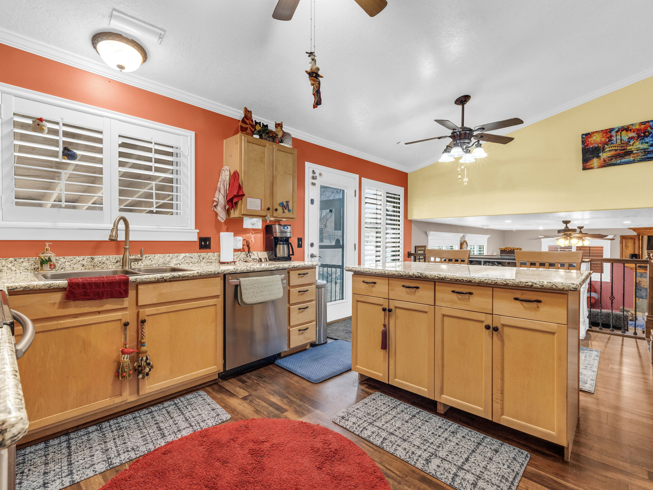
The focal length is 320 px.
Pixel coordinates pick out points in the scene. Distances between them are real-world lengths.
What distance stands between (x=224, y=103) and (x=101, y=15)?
1.17m

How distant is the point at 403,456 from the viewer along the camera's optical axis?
1.72 metres

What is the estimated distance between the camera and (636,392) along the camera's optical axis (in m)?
2.32

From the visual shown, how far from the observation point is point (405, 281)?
225cm

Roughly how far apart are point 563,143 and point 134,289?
5118 millimetres

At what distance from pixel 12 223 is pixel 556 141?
571 centimetres

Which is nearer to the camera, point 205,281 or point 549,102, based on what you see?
point 205,281

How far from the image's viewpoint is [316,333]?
3491 millimetres

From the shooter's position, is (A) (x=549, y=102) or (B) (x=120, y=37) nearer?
(B) (x=120, y=37)

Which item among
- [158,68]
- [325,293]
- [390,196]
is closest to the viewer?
[158,68]

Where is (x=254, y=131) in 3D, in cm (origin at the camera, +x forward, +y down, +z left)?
(334, -116, 73)

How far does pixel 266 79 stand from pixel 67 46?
1438 mm

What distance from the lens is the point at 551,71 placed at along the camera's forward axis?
337 centimetres

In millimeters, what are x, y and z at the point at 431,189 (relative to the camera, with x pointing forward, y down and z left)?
(5435, -954, -1821)

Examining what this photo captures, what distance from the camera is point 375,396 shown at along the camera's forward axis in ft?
7.77

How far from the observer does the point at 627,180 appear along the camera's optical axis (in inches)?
145

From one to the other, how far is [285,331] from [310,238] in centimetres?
143

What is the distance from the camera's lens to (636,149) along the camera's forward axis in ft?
11.8

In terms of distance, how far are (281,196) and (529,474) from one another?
296cm

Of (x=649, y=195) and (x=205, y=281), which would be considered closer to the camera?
(x=205, y=281)

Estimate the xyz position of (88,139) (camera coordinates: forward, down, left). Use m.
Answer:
(2.60, -0.82, 1.85)

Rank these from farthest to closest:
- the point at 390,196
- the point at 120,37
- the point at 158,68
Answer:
the point at 390,196, the point at 158,68, the point at 120,37

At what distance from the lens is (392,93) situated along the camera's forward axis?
346 cm
